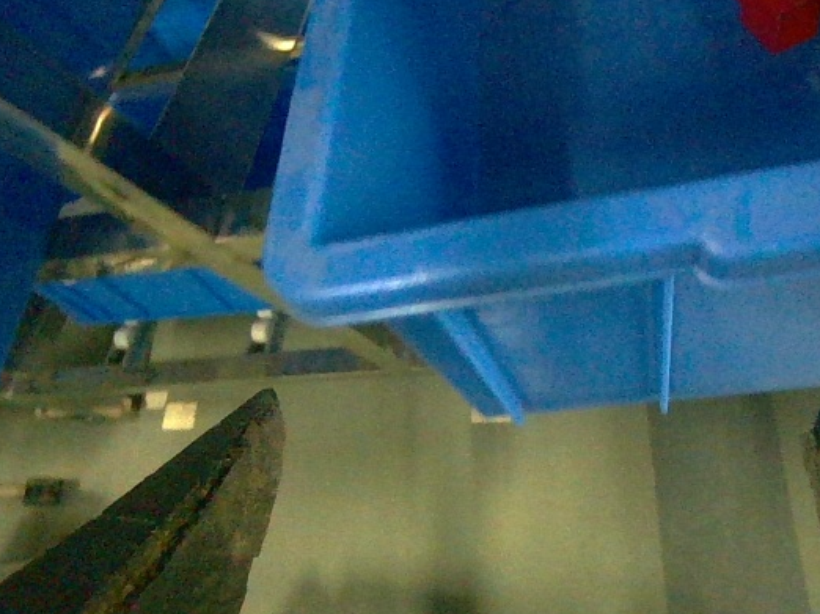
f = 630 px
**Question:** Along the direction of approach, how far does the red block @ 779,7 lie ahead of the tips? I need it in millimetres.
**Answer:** 331 millimetres.

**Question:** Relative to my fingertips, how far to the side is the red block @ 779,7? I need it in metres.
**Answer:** 0.16 metres to the right.

